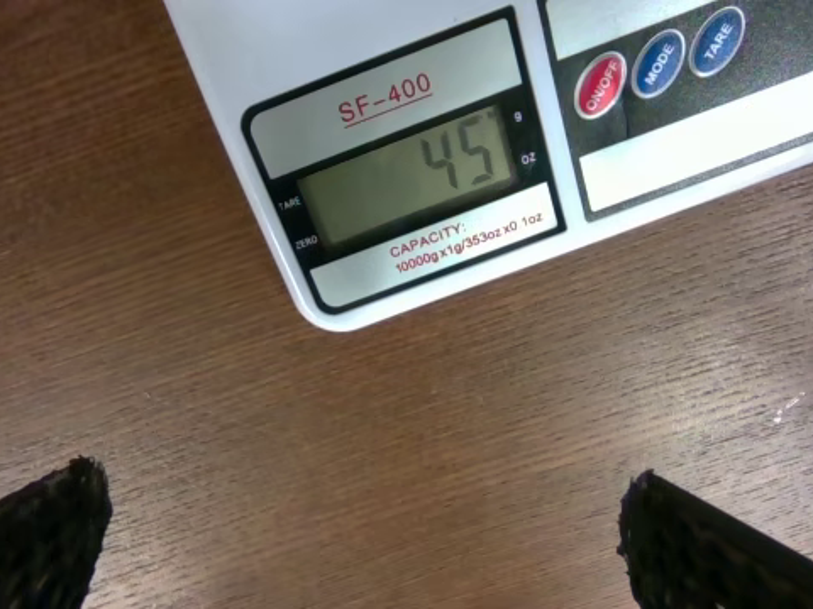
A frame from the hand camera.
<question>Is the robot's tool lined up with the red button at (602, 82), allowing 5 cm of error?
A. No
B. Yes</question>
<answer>A.</answer>
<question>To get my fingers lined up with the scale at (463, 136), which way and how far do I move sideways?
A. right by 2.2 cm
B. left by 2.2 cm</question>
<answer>A.</answer>
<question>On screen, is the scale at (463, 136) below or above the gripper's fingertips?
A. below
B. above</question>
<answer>B.</answer>
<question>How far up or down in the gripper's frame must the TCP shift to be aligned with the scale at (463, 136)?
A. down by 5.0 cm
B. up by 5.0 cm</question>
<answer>B.</answer>
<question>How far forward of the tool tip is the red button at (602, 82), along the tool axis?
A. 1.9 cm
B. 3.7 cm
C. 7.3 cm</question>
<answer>C.</answer>
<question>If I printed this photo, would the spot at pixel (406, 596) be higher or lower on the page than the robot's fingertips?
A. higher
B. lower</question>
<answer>B.</answer>
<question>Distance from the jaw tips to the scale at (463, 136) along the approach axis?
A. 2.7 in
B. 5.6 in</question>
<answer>A.</answer>
